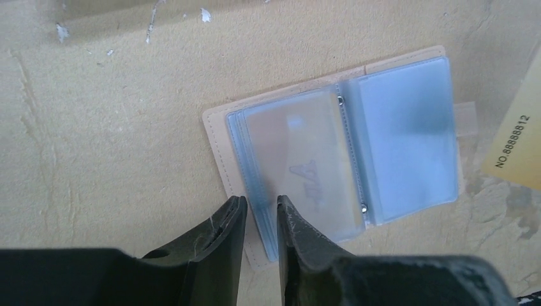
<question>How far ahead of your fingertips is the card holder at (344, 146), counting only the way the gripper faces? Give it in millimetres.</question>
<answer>approximately 38 millimetres</answer>
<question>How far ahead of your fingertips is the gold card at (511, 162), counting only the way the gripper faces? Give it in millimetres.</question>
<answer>approximately 52 millimetres</answer>
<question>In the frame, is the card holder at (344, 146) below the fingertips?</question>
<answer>no</answer>
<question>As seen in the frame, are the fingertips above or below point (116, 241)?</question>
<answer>above</answer>
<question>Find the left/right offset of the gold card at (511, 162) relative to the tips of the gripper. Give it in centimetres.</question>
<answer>18.7 centimetres right</answer>
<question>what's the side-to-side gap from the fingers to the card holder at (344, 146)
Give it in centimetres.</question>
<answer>5.1 centimetres right</answer>
